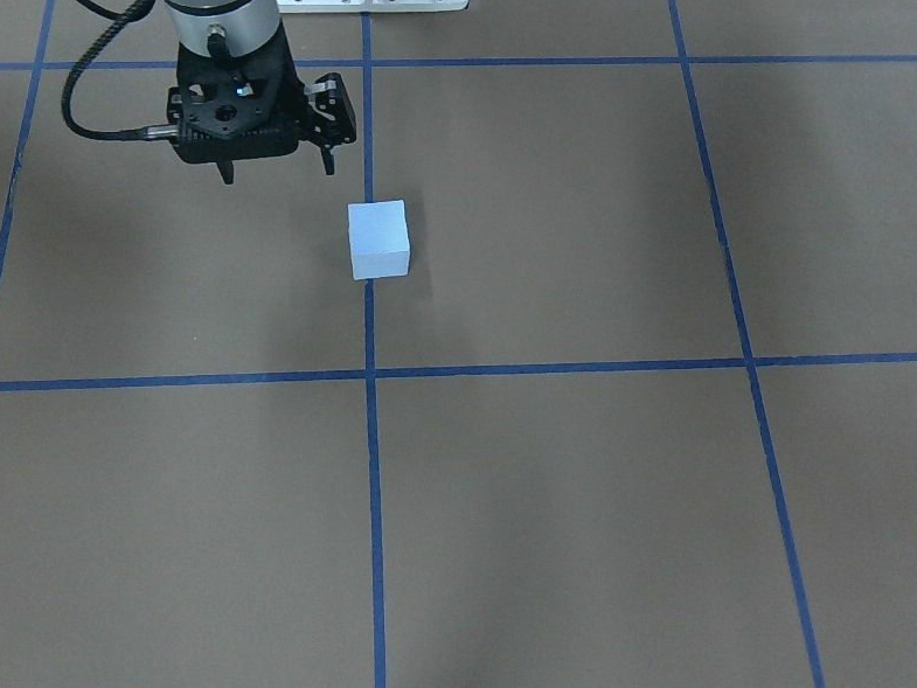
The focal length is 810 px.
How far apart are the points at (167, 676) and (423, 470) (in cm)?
28.9
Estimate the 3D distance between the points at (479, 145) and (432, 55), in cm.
14.2
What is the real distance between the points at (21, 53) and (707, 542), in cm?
94.6
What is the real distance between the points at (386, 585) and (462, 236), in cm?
37.4
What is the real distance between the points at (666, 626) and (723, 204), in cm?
46.5
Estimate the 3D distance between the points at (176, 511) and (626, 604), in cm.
43.3
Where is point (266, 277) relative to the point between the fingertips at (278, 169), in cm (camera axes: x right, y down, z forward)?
-3.9, 9.9, 14.1
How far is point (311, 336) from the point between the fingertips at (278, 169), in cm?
19.8
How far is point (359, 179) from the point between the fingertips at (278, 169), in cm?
20.0
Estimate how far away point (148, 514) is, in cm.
76.9
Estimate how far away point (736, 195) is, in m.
0.944
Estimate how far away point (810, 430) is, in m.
0.833
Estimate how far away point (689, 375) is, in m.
0.849
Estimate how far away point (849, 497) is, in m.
0.807
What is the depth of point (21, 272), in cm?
86.0
